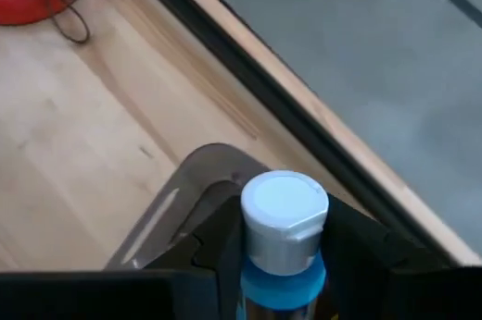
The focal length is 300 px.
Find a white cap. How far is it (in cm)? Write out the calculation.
Position in the image: (285, 201)
Endpoints: (285, 171), (285, 275)
Apparent span = 275 - 171 = 104 px
True span ≈ 3.2 cm
Depth = focal length · true span / apparent span = 300 · 3.2 / 104 = 9.2 cm
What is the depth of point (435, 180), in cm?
114.3
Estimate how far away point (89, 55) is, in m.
0.282
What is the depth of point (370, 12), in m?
1.289
